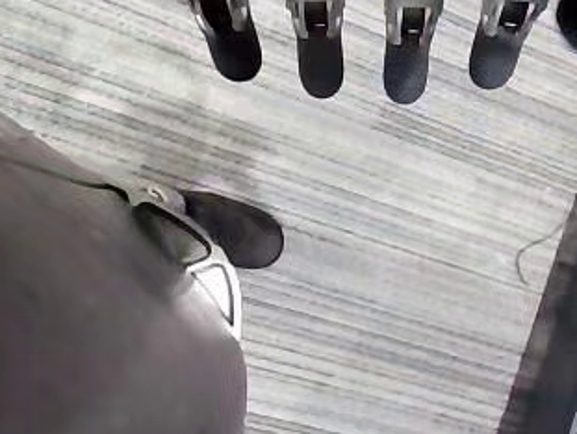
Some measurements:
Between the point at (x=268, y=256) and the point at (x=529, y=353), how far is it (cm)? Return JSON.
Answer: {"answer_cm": 30.7}
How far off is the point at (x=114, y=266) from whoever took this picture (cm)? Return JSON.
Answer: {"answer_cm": 19.0}
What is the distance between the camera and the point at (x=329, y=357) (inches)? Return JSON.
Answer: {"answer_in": 23.1}
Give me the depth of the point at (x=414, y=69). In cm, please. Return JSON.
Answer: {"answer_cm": 16.1}
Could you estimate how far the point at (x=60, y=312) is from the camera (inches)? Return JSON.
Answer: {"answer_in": 5.7}
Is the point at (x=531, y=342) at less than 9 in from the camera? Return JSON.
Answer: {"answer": false}
